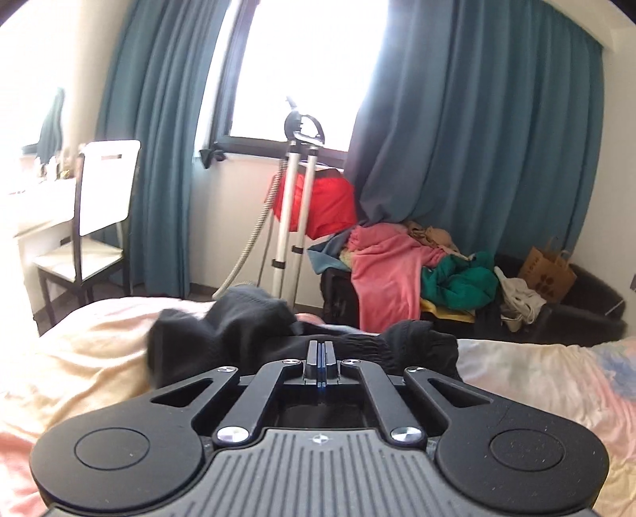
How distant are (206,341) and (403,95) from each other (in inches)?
55.84

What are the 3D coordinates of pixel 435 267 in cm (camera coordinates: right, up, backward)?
(47.9, 4.6, -118.3)

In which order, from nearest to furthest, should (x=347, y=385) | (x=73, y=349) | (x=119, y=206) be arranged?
(x=347, y=385)
(x=73, y=349)
(x=119, y=206)

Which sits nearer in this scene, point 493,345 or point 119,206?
point 493,345

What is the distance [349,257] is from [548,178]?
1.330m

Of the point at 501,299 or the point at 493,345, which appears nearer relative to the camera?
the point at 493,345

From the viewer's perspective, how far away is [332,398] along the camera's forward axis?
0.098m

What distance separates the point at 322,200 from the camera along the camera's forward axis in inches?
45.72

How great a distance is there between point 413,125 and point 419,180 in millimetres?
284

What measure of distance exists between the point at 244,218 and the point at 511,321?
140.4cm

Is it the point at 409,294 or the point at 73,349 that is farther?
the point at 409,294

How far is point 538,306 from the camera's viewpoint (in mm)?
1080

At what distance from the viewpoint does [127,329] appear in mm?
390

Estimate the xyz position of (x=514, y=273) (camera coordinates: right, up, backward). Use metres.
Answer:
(1.127, 0.033, -1.477)

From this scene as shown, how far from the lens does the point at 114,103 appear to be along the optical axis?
122.7 cm

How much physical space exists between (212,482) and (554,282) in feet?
5.934

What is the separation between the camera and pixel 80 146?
109.2cm

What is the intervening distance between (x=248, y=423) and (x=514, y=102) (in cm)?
185.0

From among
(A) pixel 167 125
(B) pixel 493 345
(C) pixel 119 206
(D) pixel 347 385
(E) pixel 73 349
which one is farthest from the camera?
(A) pixel 167 125

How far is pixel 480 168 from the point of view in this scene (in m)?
1.349

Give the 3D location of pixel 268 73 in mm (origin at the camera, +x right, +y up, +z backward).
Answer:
(-285, 1135, -1361)

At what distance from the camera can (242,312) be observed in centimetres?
35.0

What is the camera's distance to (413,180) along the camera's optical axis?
137.4 centimetres
